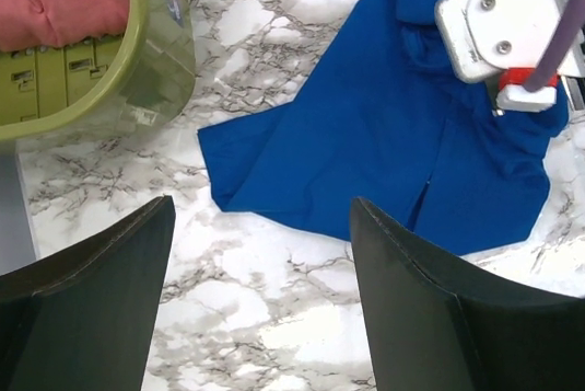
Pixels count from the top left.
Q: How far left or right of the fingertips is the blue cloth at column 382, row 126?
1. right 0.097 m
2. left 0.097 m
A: 1.
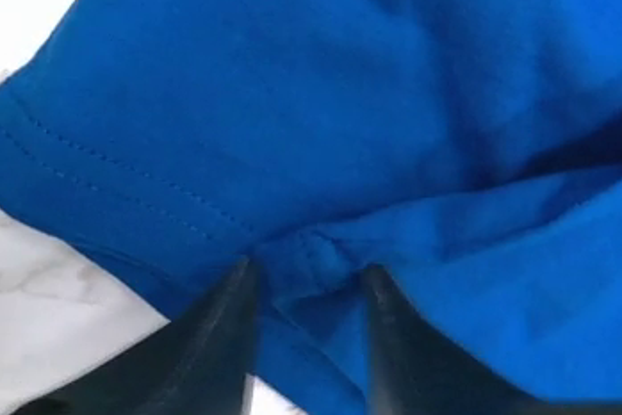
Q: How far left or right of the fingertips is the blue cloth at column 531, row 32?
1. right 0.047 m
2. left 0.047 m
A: 1.
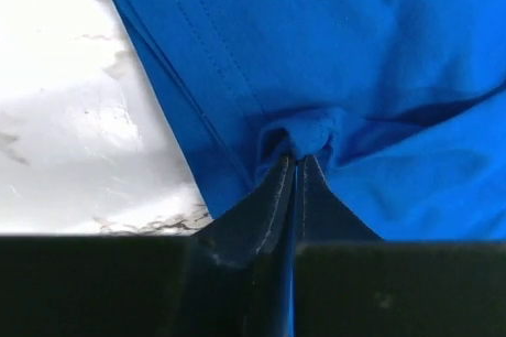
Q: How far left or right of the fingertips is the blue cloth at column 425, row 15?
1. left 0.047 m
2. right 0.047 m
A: 2.
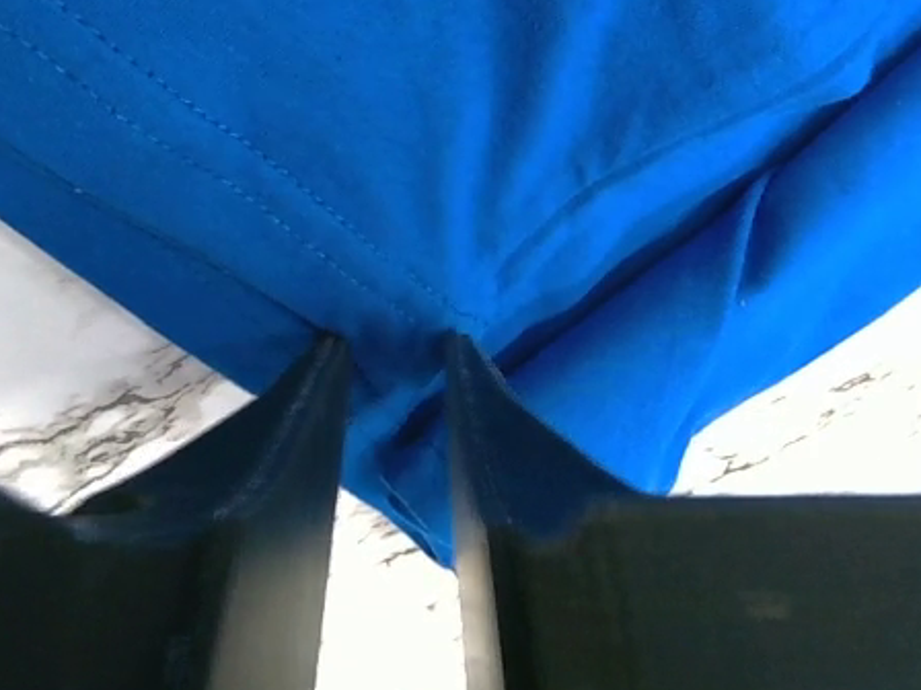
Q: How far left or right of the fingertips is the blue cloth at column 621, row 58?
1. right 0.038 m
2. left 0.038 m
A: 1.
